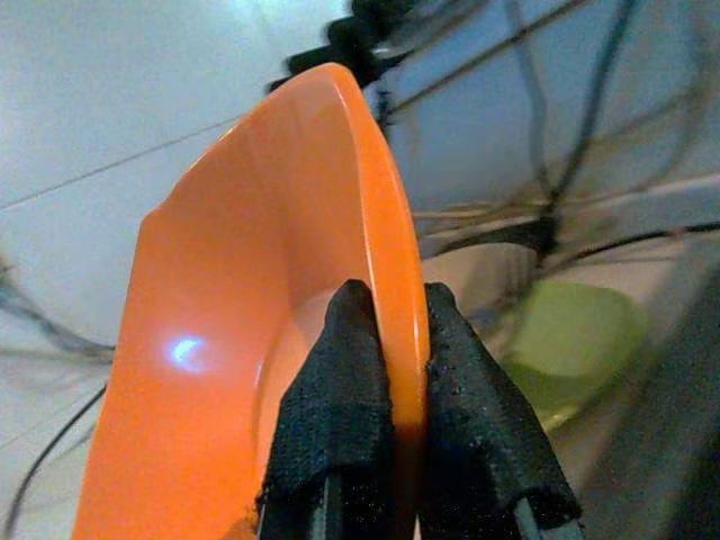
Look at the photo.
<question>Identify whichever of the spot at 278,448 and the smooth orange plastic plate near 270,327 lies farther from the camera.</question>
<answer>smooth orange plastic plate near 270,327</answer>
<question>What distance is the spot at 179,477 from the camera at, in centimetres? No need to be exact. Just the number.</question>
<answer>21</answer>
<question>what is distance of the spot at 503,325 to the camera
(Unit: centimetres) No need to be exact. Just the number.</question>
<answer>33</answer>
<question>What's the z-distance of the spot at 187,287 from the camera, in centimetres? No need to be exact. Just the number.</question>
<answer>23</answer>
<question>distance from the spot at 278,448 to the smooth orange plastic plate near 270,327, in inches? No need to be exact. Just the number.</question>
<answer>6</answer>
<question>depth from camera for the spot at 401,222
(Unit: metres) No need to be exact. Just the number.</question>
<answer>0.08</answer>
